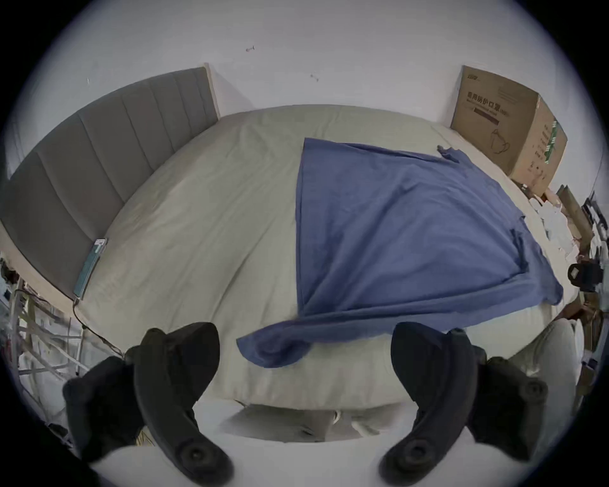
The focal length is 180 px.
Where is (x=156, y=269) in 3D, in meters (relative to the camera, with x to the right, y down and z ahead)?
(-0.227, 0.039, 0.215)

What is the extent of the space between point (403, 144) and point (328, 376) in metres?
0.588

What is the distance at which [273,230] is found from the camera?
0.246 metres

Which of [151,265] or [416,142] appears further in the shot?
[416,142]

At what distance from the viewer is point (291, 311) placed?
0.179 metres

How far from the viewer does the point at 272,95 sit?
2.567 feet

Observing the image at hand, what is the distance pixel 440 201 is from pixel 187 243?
0.446 meters

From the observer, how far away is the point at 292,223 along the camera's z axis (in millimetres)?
252

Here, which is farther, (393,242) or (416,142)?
(416,142)

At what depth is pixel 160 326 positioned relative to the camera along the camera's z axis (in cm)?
16.4

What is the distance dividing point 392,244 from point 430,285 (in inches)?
2.90

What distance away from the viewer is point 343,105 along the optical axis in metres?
0.798

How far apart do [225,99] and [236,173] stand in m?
0.882

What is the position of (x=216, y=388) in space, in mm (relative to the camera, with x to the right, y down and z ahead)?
(-89, 144, 128)

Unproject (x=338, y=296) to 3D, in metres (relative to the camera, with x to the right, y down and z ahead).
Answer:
(0.036, 0.056, 0.185)

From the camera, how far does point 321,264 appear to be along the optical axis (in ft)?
0.695

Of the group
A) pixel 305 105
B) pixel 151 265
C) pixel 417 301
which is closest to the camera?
pixel 417 301

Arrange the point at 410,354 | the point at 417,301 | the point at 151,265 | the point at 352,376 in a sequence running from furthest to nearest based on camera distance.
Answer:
the point at 151,265 → the point at 417,301 → the point at 352,376 → the point at 410,354

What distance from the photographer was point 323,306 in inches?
7.07

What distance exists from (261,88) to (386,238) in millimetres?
1065

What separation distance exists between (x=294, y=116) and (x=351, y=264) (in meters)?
0.706

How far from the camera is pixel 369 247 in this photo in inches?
8.75

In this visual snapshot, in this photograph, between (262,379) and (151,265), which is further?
(151,265)
